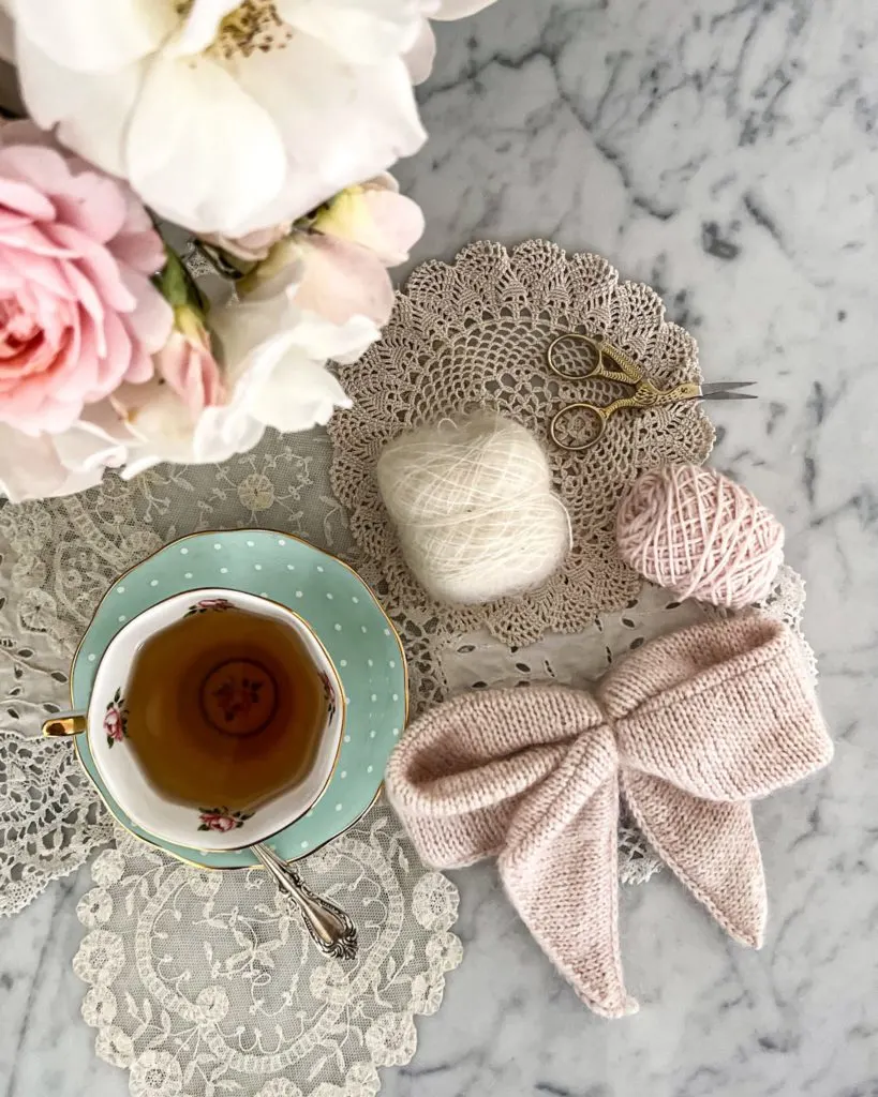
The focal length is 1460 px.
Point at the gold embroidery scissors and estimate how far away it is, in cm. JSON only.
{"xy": [633, 381], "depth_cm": 63.0}
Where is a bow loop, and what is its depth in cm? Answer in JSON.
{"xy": [719, 710], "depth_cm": 60.5}
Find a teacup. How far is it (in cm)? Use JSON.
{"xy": [214, 718], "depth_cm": 62.4}
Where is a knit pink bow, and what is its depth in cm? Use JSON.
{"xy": [601, 751], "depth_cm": 60.6}
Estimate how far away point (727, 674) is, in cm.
60.4
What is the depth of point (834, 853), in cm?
65.2
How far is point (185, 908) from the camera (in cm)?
63.9
